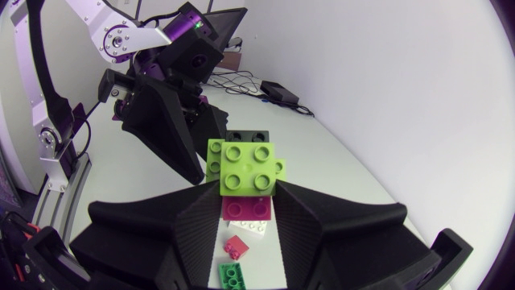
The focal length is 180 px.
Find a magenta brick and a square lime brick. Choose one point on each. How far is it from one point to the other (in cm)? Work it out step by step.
Magenta brick: at (242, 208), depth ≈ 10.9 cm
Square lime brick: at (247, 172), depth ≈ 10.6 cm
Gap across the image ≈ 2.4 cm
Depth gap = 10.9 − 10.6 = 0.3 cm
Total distance = √(gap across the image² + depth gap²) = √(2.4² + 0.3²) = 2.4 cm
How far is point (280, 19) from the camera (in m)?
1.245
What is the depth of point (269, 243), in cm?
28.7
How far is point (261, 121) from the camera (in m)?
0.709
